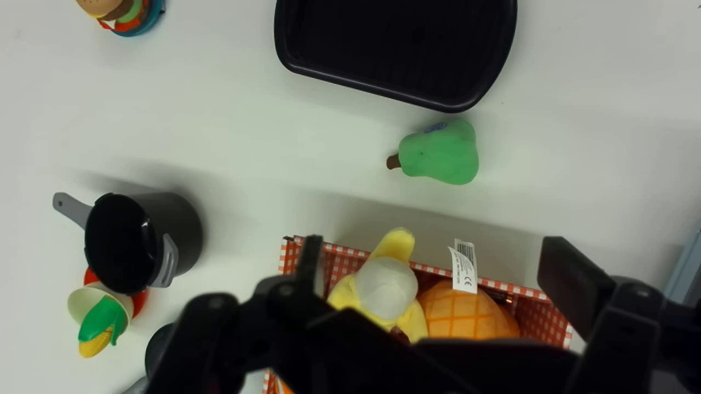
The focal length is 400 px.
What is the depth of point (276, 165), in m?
0.485
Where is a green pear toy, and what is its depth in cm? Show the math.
Pixel: (441, 153)
Edge pixels: (398, 151), (476, 151)
Size in pixels = 476 - 398 = 78 px
Real size ≈ 7.9 cm
Depth = focal length * real size / size in pixels = 400 * 7.9 / 78 = 40.5 cm
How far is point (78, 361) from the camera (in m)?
0.588
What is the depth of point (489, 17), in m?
0.405
